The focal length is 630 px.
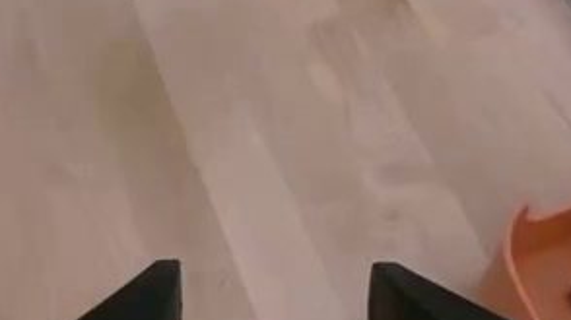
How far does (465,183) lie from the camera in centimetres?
39.8

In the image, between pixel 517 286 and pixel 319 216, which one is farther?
pixel 319 216

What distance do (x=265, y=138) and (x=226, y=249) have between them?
79 mm

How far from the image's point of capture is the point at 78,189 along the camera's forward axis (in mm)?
376

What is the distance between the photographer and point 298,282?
14.17 inches

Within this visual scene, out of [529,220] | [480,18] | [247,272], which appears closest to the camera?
[529,220]

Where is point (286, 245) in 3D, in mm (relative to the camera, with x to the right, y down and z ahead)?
(0, 50, 370)

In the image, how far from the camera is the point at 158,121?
0.403m

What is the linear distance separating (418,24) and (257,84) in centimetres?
12.5

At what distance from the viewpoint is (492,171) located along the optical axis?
0.404 metres

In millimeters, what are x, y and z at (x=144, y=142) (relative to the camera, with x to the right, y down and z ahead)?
(-91, -11, 395)

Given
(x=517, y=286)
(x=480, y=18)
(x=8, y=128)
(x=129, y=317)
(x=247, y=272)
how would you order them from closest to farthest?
(x=129, y=317)
(x=517, y=286)
(x=247, y=272)
(x=8, y=128)
(x=480, y=18)

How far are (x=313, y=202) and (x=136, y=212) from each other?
10.7 cm

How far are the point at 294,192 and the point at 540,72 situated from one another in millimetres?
192

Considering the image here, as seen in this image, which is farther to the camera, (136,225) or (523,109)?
(523,109)

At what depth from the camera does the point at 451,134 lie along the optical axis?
0.414 meters

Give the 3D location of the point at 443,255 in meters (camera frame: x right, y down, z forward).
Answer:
(0.091, 0.056, 0.375)

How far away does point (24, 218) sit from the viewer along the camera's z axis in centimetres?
36.4

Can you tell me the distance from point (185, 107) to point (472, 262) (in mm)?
201

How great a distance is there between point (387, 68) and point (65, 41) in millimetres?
224

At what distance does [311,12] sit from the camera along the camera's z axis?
455 mm

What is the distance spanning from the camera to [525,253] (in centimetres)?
36.7

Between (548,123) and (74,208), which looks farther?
(548,123)
